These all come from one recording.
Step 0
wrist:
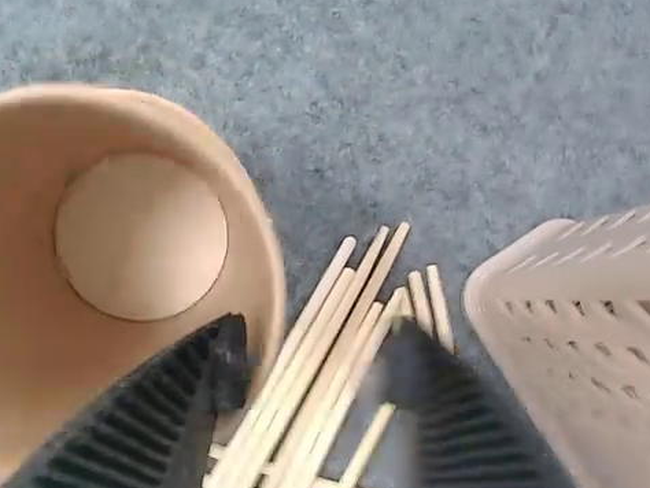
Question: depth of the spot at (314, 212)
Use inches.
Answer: 11.1 inches

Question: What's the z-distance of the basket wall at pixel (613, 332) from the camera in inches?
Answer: 8.0 inches

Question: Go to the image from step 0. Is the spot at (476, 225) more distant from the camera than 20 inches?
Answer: no

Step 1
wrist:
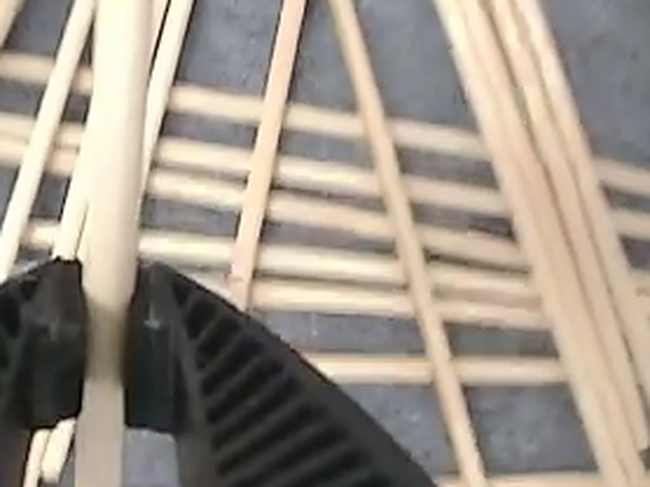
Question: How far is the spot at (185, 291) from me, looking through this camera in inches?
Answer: 5.1 inches

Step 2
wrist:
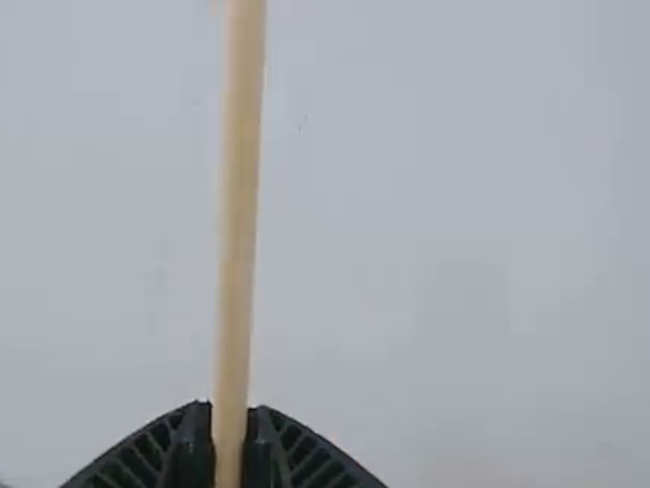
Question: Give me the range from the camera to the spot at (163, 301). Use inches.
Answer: 12.2 inches

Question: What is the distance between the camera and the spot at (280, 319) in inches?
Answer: 11.9 inches

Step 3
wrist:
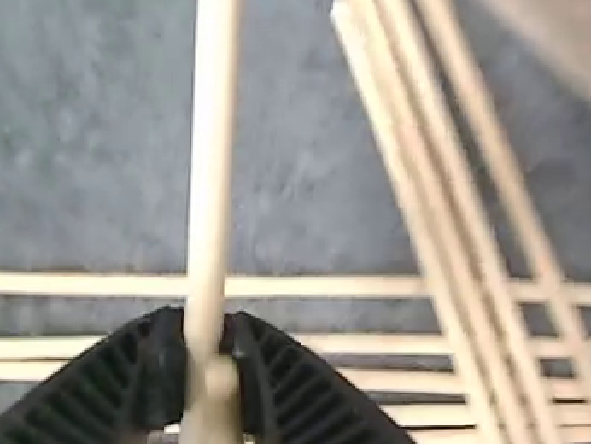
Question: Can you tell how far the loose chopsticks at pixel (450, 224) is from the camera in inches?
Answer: 8.8 inches

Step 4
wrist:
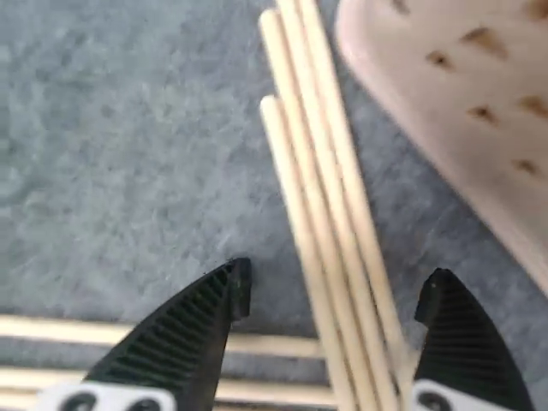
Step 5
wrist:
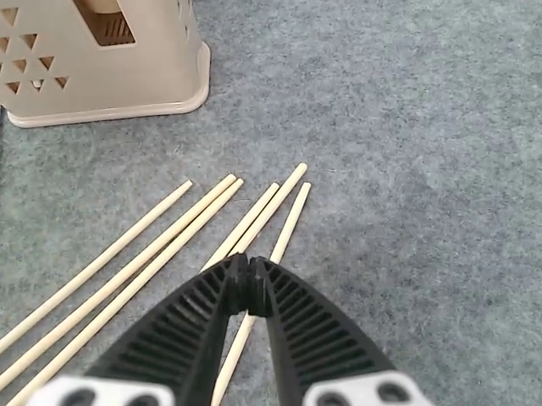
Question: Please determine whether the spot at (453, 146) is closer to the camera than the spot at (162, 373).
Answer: no

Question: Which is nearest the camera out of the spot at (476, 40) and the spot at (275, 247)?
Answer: the spot at (275, 247)

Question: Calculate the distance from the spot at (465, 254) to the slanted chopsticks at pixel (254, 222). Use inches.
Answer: 4.3 inches

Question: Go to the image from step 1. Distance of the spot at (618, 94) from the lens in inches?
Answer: 11.8 inches

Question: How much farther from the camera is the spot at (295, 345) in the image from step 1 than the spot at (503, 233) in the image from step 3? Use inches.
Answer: 2.5 inches

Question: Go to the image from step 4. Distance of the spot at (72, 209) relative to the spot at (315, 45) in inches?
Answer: 3.9 inches

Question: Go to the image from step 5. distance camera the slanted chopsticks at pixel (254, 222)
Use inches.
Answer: 8.5 inches

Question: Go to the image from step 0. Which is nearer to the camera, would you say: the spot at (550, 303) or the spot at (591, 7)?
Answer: the spot at (550, 303)

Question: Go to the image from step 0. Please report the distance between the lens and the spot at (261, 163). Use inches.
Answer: 11.0 inches

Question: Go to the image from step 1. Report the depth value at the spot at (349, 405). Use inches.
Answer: 4.3 inches

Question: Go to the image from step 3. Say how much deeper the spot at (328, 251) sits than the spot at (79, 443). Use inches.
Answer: 5.0 inches

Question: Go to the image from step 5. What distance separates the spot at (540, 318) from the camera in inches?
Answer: 6.9 inches

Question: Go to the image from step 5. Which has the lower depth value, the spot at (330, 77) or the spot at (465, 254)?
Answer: the spot at (465, 254)

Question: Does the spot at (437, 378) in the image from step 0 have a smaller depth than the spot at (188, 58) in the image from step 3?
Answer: yes

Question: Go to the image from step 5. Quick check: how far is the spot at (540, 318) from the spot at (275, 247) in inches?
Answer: 5.1 inches

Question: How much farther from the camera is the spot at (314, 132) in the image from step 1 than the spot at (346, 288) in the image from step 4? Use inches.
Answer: 5.9 inches

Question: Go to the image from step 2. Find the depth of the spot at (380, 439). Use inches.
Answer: 12.4 inches

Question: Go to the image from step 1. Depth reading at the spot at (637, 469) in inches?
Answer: 12.2 inches

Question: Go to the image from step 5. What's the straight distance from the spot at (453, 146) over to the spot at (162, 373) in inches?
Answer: 8.0 inches

